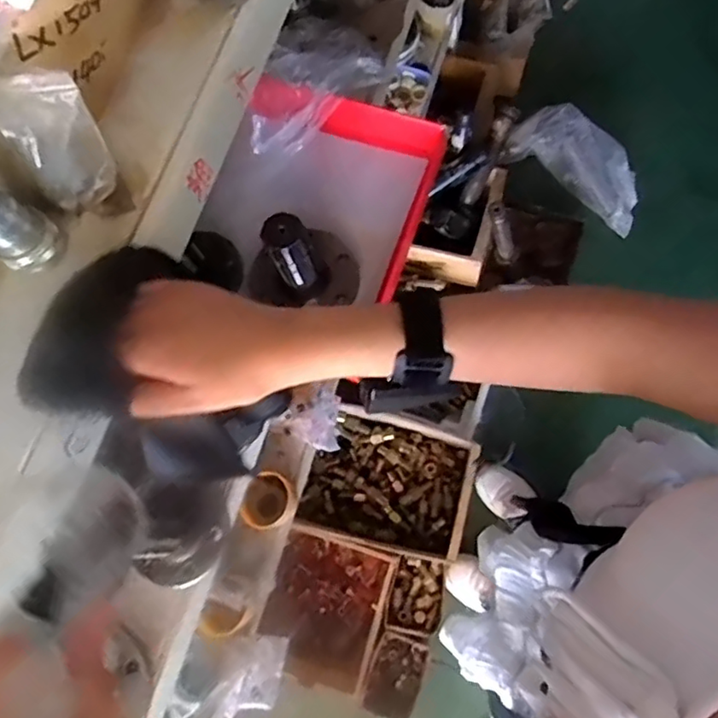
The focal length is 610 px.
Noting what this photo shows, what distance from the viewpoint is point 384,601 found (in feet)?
4.085

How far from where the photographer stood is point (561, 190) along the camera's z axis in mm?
1534

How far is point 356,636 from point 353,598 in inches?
3.42

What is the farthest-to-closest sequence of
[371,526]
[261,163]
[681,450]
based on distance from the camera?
[371,526] > [261,163] > [681,450]

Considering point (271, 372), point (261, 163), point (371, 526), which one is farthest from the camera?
point (371, 526)

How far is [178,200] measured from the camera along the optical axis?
431mm

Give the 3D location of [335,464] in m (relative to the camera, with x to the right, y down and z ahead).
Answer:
(-0.043, 0.218, 1.313)

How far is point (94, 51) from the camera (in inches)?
15.04

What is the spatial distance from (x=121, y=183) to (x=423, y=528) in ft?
3.275

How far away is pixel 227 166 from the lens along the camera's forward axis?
774mm

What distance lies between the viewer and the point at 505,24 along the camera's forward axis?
1.354 metres

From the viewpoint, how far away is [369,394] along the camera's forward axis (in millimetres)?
416

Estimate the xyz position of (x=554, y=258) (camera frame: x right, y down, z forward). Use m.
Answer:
(0.489, -0.251, 1.457)

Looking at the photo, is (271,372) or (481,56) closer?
(271,372)

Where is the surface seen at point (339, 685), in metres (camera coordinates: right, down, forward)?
(-0.030, 0.602, 1.185)

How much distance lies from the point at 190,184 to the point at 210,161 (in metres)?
0.028

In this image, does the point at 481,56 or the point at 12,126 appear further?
the point at 481,56

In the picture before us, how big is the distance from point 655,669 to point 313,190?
68.4cm

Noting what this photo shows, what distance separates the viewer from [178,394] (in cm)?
37.0

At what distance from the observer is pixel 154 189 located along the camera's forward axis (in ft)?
1.369

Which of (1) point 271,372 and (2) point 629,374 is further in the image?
(1) point 271,372

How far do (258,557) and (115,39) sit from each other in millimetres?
792

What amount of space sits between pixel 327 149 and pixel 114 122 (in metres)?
0.390
